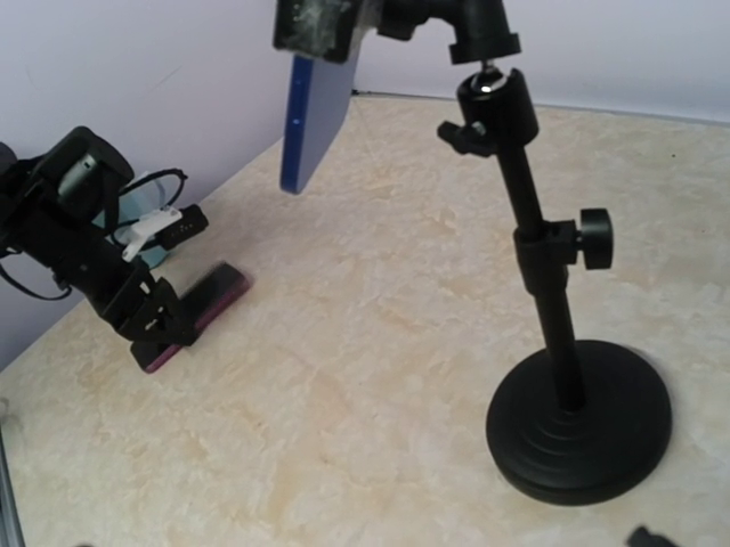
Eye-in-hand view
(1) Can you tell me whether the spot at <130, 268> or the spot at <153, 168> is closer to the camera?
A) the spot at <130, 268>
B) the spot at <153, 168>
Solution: A
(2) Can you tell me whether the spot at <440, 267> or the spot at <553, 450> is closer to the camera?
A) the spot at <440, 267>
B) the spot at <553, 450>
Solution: B
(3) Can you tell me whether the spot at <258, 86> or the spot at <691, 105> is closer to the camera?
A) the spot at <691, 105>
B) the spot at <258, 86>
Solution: A
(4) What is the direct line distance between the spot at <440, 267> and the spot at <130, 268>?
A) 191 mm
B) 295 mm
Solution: B
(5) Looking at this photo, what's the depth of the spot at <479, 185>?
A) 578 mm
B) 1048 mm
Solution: A
